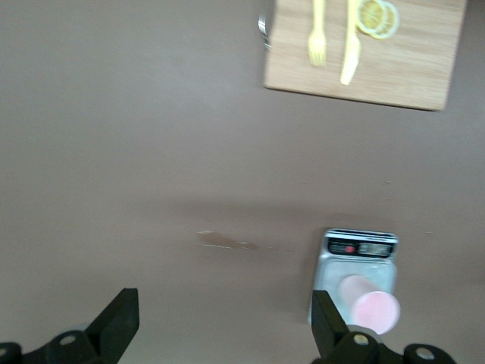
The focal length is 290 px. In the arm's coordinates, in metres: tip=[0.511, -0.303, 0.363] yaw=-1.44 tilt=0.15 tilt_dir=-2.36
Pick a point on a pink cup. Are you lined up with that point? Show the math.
Pink cup: at (374, 310)
Where the gripper would land: (220, 177)
Error right in the picture ≈ 0.240 m
Error up in the picture ≈ -0.202 m
Picture right, in the arm's axes = (cos(yaw), sin(yaw)) = (cos(-1.44), sin(-1.44)) = (0.130, -0.991)
Picture up, in the arm's axes = (-sin(yaw), cos(yaw)) = (0.991, 0.130)
Move = error right × picture right + error up × picture up = 0.240 × (0.130, -0.991) + (-0.202) × (0.991, 0.130) = (-0.169, -0.264) m
Target = tip + move = (0.511, -0.303) + (-0.169, -0.264) = (0.342, -0.567) m
Length of the move = √((-0.169)² + (-0.264)²) = 0.313 m
Lined up (within 0.02 m)? 0.313 ≥ 0.02, so no
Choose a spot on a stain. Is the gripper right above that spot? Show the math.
Stain: at (213, 239)
Where the gripper would land: (220, 177)
Error right in the picture ≈ -0.017 m
Error up in the picture ≈ -0.116 m
Picture right, in the arm's axes = (cos(yaw), sin(yaw)) = (cos(-1.44), sin(-1.44)) = (0.130, -0.991)
Picture up, in the arm's axes = (-sin(yaw), cos(yaw)) = (0.991, 0.130)
Move = error right × picture right + error up × picture up = -0.017 × (0.130, -0.991) + (-0.116) × (0.991, 0.130) = (-0.117, 0.002) m
Target = tip + move = (0.511, -0.303) + (-0.117, 0.002) = (0.394, -0.301) m
Length of the move = √((-0.117)² + 0.002²) = 0.117 m
Lined up (within 0.02 m)? 0.117 ≥ 0.02, so no
